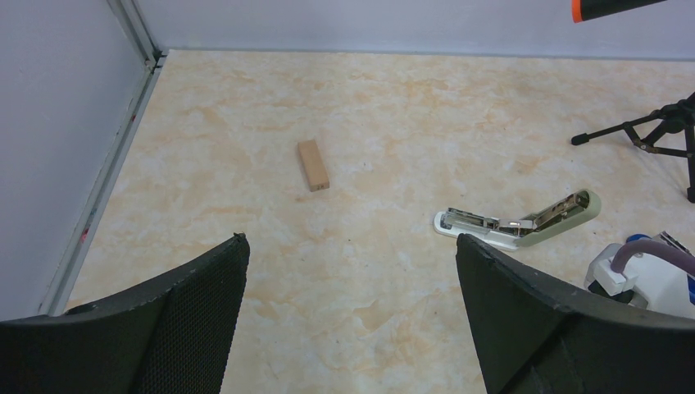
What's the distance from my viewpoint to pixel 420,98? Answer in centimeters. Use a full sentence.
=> From where the picture was taken, pixel 420,98 is about 57.4 cm away.
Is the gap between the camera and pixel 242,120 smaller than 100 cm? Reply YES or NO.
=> YES.
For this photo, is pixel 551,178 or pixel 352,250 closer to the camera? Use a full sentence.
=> Of pixel 551,178 and pixel 352,250, nearest the camera position is pixel 352,250.
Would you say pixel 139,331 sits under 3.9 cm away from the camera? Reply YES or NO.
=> NO.
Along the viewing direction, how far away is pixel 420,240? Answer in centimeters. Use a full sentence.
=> The distance from the camera to pixel 420,240 is 43.3 cm.
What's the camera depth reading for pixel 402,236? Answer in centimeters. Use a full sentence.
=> The camera's distance to pixel 402,236 comes out to 43.5 cm.
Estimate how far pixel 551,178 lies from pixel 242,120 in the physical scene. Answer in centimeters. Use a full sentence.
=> Going straight from pixel 242,120 to pixel 551,178 covers 45.5 cm.
